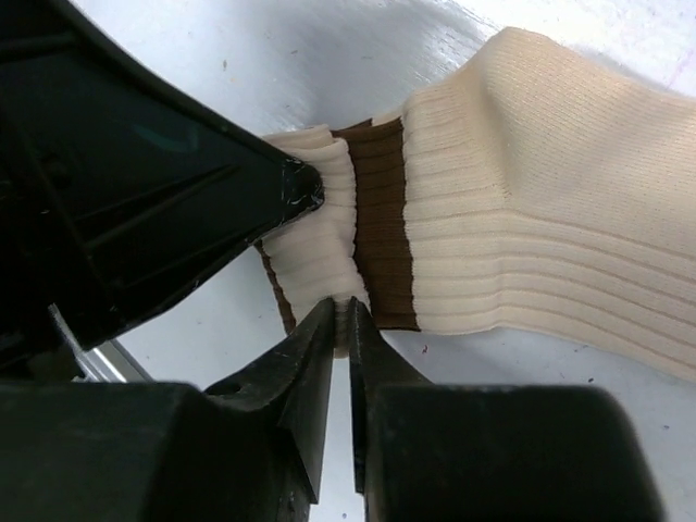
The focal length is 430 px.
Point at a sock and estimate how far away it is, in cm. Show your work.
Pixel: (542, 195)
Endpoints: (504, 325), (552, 42)
Apparent span = √((552 − 504)² + (325 − 42)²) = 287 px
Real span ≈ 8.4 cm
Depth = focal length × real span / apparent span = 430 × 8.4 / 287 = 12.6 cm
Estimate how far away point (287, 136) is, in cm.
14.7
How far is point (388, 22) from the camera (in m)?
0.15
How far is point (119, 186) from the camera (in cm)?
10.1
